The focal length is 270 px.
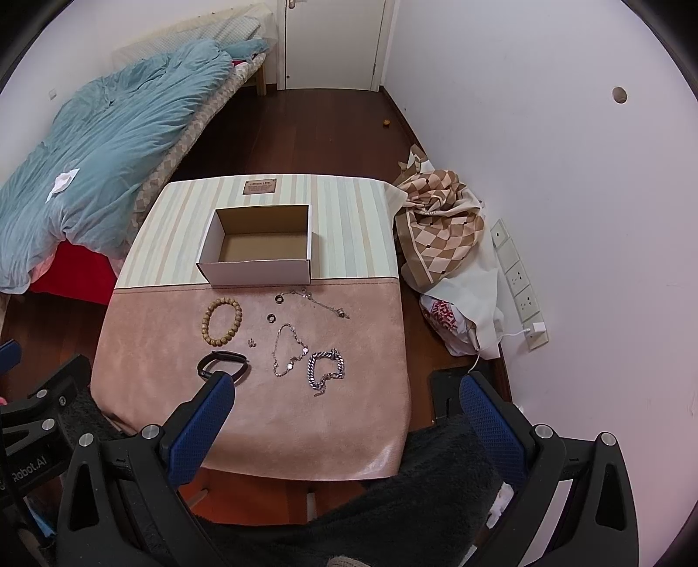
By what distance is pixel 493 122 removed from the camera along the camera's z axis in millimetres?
710

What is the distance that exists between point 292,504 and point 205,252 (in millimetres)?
712

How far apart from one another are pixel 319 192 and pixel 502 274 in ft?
2.136

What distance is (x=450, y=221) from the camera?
856 mm

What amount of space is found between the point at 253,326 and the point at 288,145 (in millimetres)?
1369

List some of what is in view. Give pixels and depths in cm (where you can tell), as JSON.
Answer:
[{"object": "box", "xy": [258, 271], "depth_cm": 40.1}, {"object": "chunky silver chain", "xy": [326, 370]}]

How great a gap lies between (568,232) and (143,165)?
1115mm

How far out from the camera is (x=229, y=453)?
0.316 m

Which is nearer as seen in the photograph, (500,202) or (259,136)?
(500,202)

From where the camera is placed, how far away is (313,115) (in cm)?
161.6

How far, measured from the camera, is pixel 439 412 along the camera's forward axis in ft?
2.509

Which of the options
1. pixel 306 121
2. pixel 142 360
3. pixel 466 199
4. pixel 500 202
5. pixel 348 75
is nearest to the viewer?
pixel 142 360

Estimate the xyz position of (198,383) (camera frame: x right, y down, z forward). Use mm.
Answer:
(-228, 132, 351)

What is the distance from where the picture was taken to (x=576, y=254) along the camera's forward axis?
0.480 meters

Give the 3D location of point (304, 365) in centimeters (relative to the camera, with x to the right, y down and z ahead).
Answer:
(-6.4, 10.2, 38.5)

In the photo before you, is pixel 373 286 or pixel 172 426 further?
pixel 373 286

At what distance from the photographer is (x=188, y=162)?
4.170 feet

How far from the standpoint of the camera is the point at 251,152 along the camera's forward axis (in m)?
1.335
